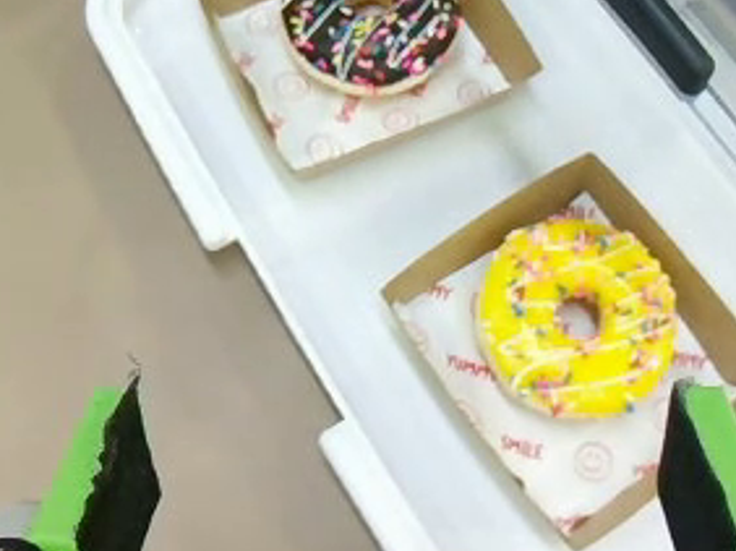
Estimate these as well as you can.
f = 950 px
Q1. Could you estimate how far the yellow donut at <562, 262> is from the camera? Roughly is fine. Don't use digits.
A1. sixteen inches

Q2. The yellow donut at <562, 262>: how wide? Roughly is fine. Don't use digits.
A2. four inches

Q3. From the brown cardboard box at <622, 204>, how far is the sprinkled donut at <371, 1>? Roughly is fine. Don't use digits.
A3. seven inches

Q4. If I'm looking through this camera, how far away is the brown cardboard box at <622, 204>? Roughly is fine. Don't use digits.
A4. seventeen inches

